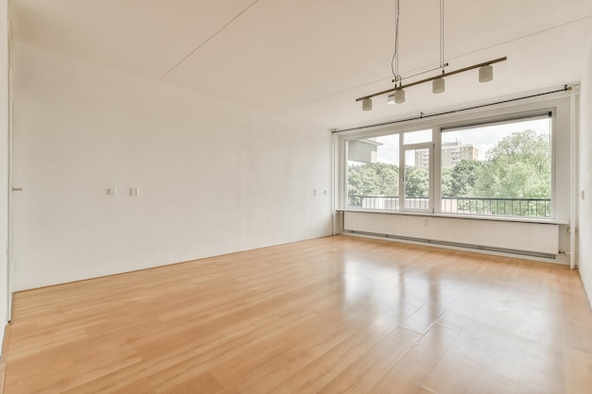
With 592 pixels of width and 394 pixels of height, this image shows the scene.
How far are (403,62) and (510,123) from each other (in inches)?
121

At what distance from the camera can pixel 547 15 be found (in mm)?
2682

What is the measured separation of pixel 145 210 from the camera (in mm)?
4219

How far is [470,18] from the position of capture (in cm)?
271

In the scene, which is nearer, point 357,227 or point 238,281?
point 238,281

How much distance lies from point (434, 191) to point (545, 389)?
481cm

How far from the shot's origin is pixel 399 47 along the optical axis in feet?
10.7

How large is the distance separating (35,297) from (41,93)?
2.43 m

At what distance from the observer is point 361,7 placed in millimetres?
2568

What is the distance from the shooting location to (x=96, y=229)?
3766mm

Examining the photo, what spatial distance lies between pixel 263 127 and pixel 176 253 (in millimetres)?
3089

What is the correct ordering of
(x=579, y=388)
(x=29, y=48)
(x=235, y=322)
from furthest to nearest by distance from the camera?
1. (x=29, y=48)
2. (x=235, y=322)
3. (x=579, y=388)

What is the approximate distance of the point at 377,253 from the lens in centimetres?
537

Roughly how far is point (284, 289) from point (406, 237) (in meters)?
4.14

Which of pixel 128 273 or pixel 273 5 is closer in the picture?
pixel 273 5

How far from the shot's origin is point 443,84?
3006 mm

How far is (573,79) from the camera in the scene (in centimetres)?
419

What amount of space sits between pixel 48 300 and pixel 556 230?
23.5 ft

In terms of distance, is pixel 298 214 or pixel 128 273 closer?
pixel 128 273

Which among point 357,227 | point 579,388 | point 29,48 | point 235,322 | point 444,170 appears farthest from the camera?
point 357,227

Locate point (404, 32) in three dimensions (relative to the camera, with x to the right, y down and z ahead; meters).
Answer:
(1.17, -1.77, 2.96)

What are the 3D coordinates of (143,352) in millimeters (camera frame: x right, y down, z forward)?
(-1125, 1149, 2023)

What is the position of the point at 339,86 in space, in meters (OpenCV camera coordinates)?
(0.73, -1.84, 4.56)
